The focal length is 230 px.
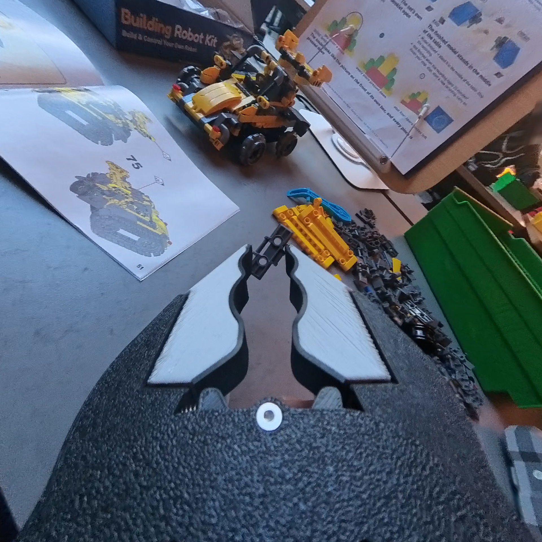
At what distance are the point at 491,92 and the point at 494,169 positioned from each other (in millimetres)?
1448

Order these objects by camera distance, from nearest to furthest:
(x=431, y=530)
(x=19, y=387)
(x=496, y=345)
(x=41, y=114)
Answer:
(x=431, y=530)
(x=19, y=387)
(x=41, y=114)
(x=496, y=345)

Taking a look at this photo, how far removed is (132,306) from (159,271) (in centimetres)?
3.1

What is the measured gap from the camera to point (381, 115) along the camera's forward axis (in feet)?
1.140

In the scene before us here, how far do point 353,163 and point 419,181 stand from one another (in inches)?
6.51

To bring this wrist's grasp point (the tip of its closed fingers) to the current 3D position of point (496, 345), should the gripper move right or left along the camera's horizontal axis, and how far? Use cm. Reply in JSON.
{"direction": "right", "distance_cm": 27.9}

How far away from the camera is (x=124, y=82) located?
0.830 ft

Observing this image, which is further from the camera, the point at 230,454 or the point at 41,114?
the point at 41,114

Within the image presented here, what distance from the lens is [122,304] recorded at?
0.143 m

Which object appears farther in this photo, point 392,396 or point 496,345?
point 496,345

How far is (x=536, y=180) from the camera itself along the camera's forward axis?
1330mm

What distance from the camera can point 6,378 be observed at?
105 millimetres

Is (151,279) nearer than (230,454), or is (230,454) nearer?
(230,454)

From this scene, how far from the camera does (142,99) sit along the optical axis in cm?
25.4

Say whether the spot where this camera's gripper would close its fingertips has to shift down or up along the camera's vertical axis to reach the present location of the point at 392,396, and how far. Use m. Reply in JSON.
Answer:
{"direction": "down", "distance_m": 0.047}

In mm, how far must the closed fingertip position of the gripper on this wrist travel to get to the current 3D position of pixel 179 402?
109

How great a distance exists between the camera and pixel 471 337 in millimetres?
305

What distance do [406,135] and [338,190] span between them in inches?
4.73

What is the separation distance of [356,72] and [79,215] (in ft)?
1.395

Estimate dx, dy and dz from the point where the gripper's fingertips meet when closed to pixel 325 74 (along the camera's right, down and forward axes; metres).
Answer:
(0.073, -0.246, 0.148)

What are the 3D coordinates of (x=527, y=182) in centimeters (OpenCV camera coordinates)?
(154.3, -53.2, 136.7)

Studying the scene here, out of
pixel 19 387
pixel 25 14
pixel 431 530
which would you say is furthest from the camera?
pixel 25 14

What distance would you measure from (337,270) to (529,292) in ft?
0.719

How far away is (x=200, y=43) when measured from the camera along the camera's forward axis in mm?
332

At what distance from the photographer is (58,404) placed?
0.356ft

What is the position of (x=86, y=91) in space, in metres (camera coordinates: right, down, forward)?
(-0.156, -0.152, 0.193)

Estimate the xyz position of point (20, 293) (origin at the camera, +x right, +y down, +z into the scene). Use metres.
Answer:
(-0.134, 0.012, 0.122)
